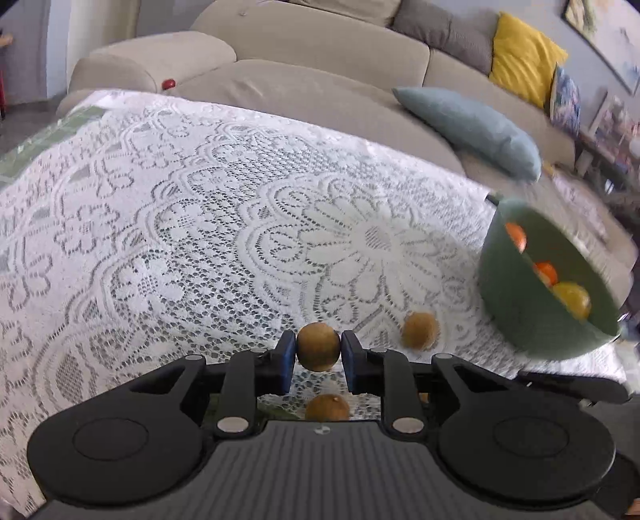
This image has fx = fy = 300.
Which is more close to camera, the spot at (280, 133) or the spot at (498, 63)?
the spot at (280, 133)
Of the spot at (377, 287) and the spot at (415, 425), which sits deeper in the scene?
the spot at (377, 287)
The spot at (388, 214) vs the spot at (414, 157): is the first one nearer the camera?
yes
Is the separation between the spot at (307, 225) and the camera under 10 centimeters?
no
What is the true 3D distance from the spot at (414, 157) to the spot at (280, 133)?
roughly 24.8 centimeters
